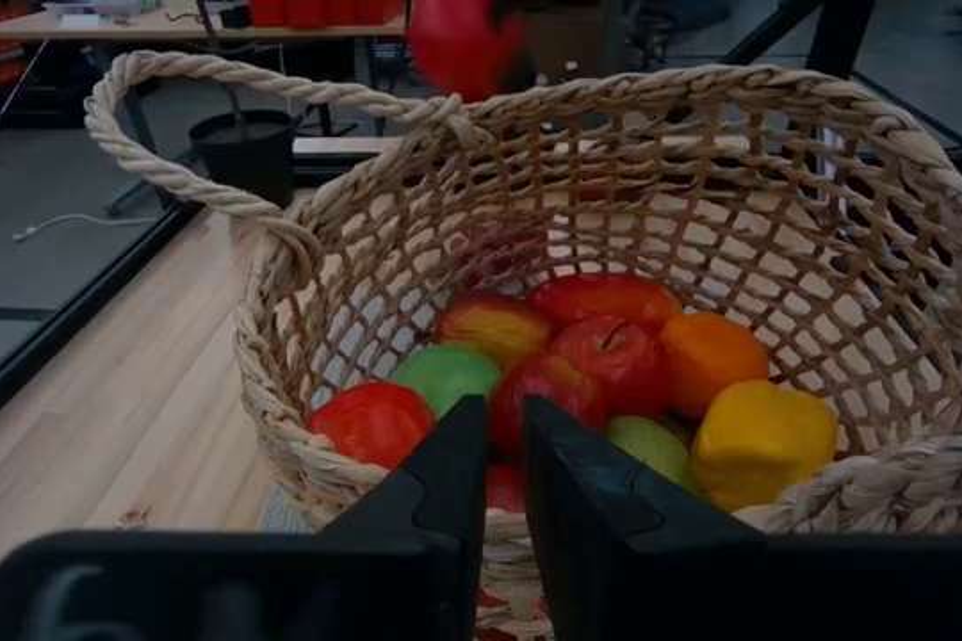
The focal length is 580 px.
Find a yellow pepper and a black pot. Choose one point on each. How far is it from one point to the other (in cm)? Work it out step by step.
Yellow pepper: at (768, 428), depth ≈ 29.6 cm
Black pot: at (246, 162), depth ≈ 65.3 cm
Difference across the image ≈ 46.7 cm
Depth difference = 65.3 - 29.6 = 35.7 cm
Straight-line distance = √(difference across the image² + depth difference²) = √(46.7² + 35.7²) = 58.8 cm
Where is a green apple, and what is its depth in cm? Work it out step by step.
Pixel: (651, 444)
Edge pixels: (613, 418), (690, 469)
Size in the image = √((690 - 613)² + (469 - 418)²) = 92 px
Real size ≈ 4.6 cm
Distance = focal length · real size / size in the image = 580 · 4.6 / 92 = 29.0 cm
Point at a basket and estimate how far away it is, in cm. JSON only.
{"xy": [784, 203], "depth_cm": 30.7}
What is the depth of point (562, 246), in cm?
37.4
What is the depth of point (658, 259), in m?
0.37
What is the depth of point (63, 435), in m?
0.42
